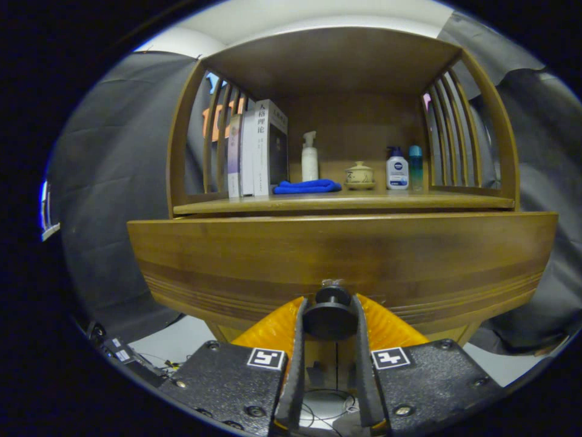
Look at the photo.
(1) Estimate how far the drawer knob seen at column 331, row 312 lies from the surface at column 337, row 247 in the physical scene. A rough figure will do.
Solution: Approximately 2 inches.
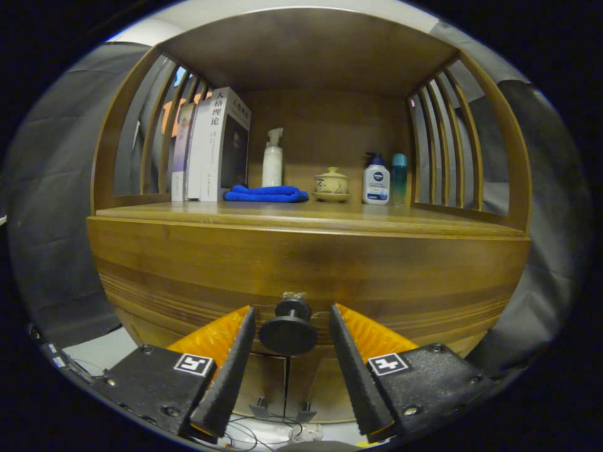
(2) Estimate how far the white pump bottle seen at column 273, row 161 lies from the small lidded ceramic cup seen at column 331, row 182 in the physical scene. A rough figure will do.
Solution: Approximately 6 inches.
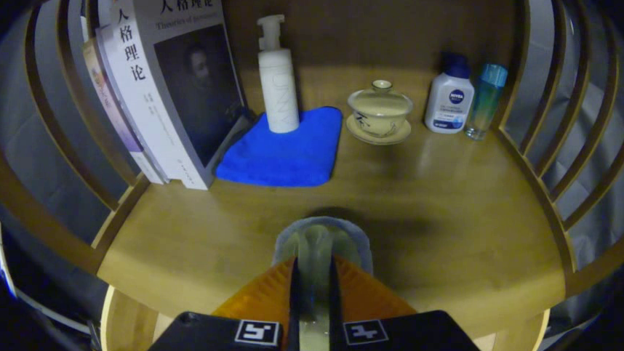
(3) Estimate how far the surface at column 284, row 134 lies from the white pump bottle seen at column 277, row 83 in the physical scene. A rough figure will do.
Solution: Approximately 3 inches.
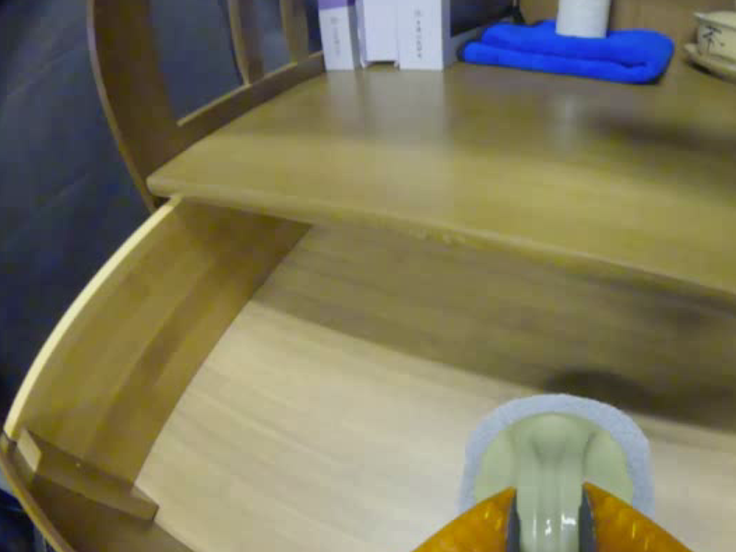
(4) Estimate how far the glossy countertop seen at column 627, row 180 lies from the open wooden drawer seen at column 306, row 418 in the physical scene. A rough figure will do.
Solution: Approximately 8 inches.
